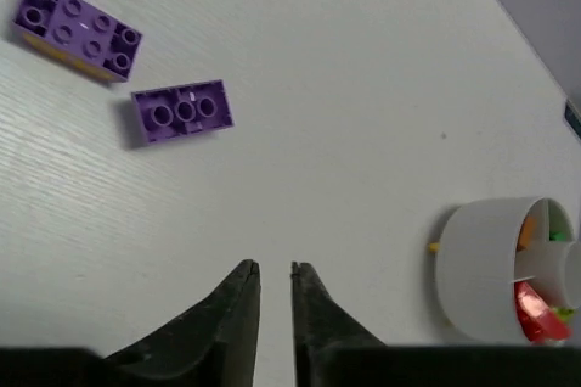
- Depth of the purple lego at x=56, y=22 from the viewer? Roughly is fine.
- 25 centimetres
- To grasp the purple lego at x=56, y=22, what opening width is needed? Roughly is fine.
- 3 centimetres
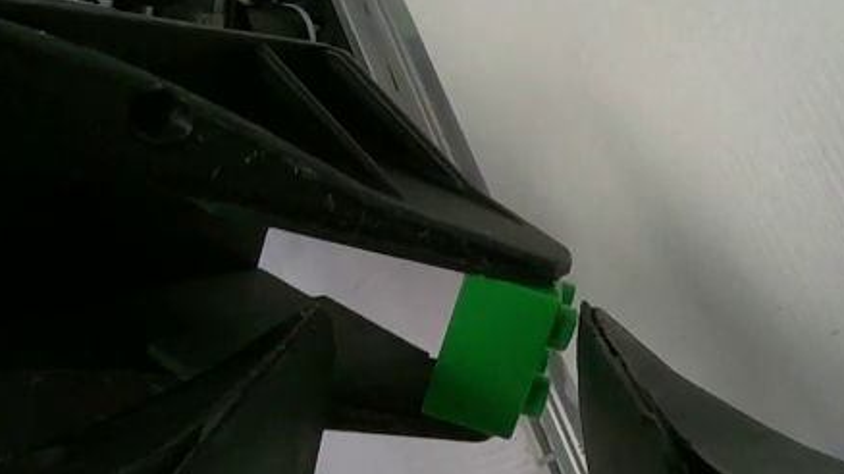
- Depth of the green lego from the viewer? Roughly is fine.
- 15 centimetres
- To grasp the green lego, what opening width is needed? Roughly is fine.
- 2 centimetres
